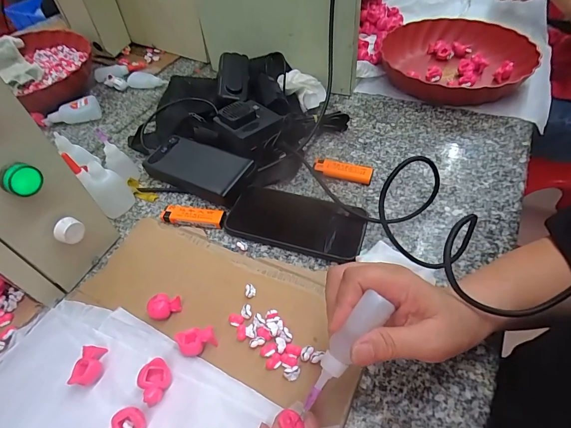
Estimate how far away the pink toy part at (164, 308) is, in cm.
33.9
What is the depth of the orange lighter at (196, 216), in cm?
43.1
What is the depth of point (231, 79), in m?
0.54
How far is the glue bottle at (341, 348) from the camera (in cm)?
23.2
